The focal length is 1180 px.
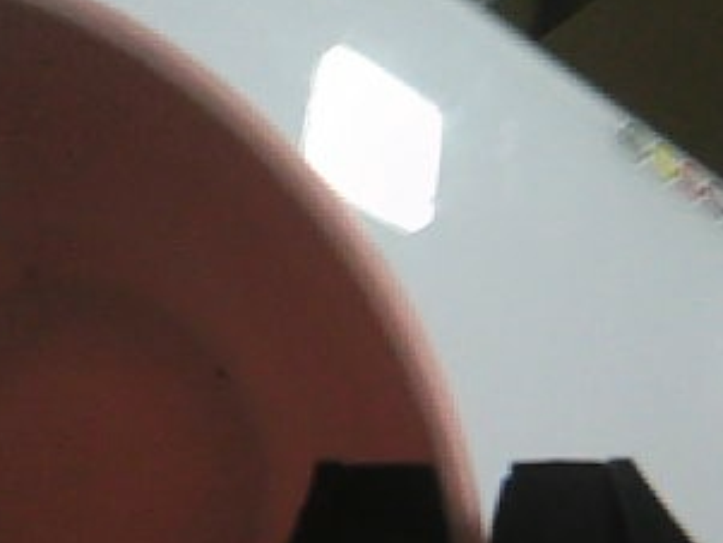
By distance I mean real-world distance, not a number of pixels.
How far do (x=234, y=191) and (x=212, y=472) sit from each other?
1.93 inches

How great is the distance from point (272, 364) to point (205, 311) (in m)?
0.013

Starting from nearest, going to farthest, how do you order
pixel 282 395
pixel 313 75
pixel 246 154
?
1. pixel 246 154
2. pixel 282 395
3. pixel 313 75

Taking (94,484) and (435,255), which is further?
(435,255)

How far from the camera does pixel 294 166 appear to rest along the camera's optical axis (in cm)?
13.5

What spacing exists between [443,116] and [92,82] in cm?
48.9

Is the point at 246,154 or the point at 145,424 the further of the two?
the point at 145,424

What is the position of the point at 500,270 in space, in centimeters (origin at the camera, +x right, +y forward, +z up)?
(7.2, 60.6, 0.1)

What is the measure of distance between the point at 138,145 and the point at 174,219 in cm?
1.2

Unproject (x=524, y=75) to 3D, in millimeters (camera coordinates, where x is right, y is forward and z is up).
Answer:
(97, 694, 116)

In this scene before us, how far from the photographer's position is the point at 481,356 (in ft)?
1.866

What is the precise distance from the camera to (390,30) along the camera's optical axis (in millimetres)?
624

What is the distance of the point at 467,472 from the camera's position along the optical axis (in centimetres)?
11.2

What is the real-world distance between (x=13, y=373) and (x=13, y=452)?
0.040 ft

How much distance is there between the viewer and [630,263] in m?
0.693

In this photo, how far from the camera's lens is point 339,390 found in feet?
0.506

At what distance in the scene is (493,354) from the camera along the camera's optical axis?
57.5 cm

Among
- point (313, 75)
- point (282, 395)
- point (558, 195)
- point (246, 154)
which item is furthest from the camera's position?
point (558, 195)

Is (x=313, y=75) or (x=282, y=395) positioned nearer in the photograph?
(x=282, y=395)

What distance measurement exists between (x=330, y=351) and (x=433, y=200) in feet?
1.453

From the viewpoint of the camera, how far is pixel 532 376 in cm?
58.8

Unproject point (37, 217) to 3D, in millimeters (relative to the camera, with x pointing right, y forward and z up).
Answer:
(-45, 170, 8)

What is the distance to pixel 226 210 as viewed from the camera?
0.151 metres
